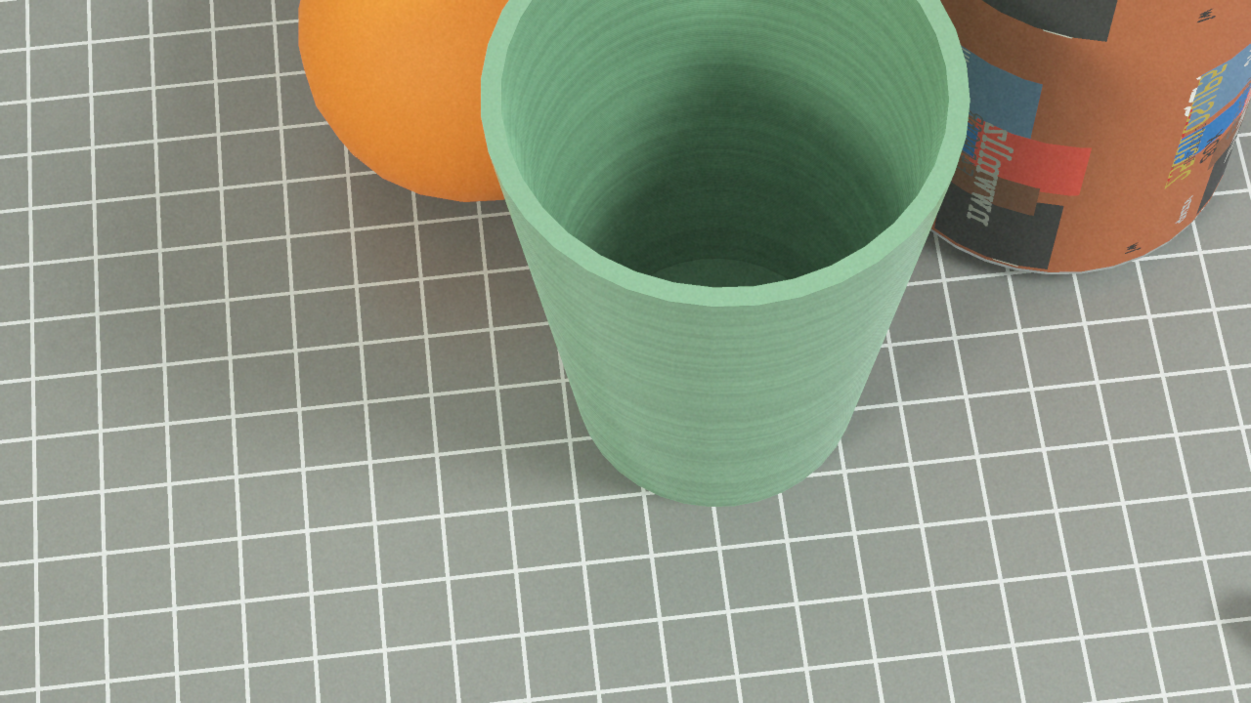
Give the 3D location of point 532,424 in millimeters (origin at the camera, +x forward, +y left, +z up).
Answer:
(468, 16, -13)

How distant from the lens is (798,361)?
15.65 inches

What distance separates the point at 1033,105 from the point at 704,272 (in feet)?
0.245

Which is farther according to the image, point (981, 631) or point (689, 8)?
point (981, 631)

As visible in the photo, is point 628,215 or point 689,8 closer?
point 689,8

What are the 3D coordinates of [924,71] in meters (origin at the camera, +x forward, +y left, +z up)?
(0.398, -0.044, 0.042)

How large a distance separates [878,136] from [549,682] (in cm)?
10.6

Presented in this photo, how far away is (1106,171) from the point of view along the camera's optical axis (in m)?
0.443

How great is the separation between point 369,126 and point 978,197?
0.105m

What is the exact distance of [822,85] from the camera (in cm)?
42.8

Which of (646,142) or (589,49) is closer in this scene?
(589,49)

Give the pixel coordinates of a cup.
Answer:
(722, 199)

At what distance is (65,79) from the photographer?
502 millimetres

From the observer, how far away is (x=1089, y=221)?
0.458 metres

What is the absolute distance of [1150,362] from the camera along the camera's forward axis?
47.1 cm

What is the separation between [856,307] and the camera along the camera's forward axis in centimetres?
38.7

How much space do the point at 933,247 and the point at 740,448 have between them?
0.237 feet

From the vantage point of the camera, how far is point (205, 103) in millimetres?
499
